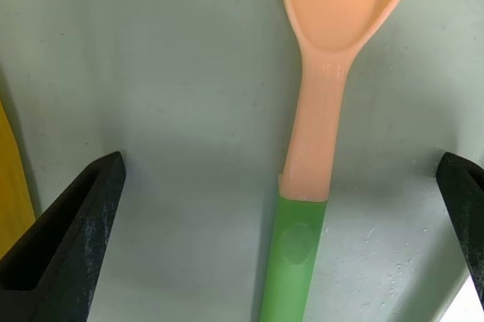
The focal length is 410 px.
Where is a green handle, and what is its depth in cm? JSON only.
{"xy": [298, 215], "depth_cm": 11.8}
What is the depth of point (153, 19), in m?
0.110
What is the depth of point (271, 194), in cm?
13.0
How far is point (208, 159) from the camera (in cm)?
12.5
